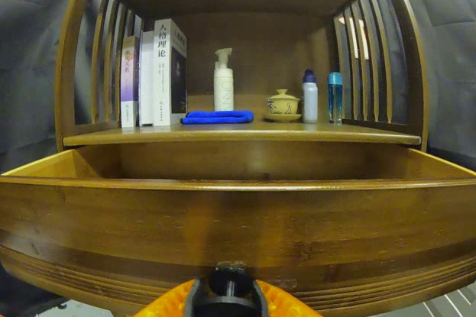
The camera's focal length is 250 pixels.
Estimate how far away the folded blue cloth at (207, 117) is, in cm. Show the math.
Physical size ≈ 14.4 cm
Edges: (182, 118), (253, 116)
Size in the image = √((253 - 182)² + (118 - 116)²) = 71 px
Distance from the camera = focal length × physical size / size in the image = 250 × 14.4 / 71 = 50.7 cm
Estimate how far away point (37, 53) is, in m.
0.677
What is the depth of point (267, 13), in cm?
53.9
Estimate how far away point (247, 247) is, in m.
0.140
